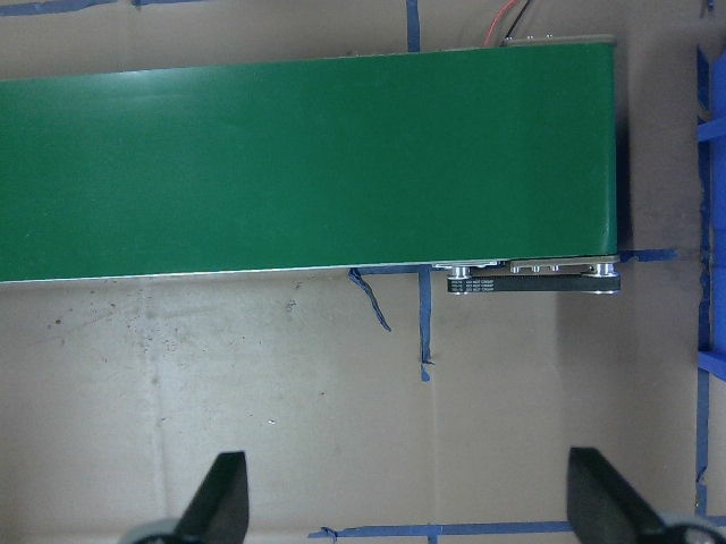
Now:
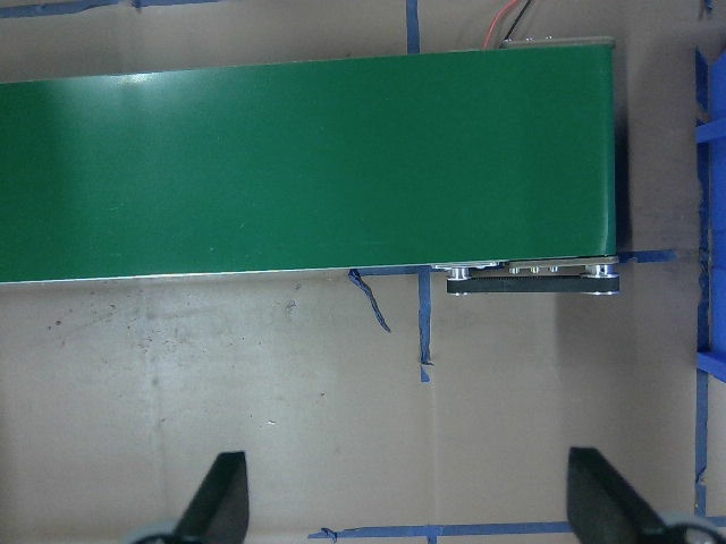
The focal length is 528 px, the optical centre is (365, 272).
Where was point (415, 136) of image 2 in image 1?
[416, 135]
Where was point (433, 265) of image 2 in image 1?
[434, 264]
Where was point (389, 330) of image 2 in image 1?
[390, 329]
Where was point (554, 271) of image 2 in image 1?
[555, 270]
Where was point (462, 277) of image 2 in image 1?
[462, 276]
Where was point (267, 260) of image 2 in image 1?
[267, 258]
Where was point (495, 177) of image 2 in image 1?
[495, 176]
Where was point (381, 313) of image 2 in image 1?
[382, 312]
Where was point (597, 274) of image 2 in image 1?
[598, 273]
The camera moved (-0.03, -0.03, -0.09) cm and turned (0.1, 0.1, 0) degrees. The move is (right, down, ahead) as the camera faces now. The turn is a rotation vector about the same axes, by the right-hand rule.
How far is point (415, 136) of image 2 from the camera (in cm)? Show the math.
In image 1: (416, 135)
Lens distortion: small
Without the rotation = (416, 135) rotated by (-0.1, -0.1, 0) degrees = (415, 136)
Shift in x = 415 - 415 = 0 px, too small to triangulate
Depth by eye ≈ 38.4 cm
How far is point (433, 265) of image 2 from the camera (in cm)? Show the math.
In image 1: (434, 264)
Lens distortion: small
Without the rotation = (434, 264) rotated by (-0.1, -0.1, 0) degrees = (433, 265)
Shift in x = 433 - 433 = 0 px, too small to triangulate
Depth by eye ≈ 39.9 cm
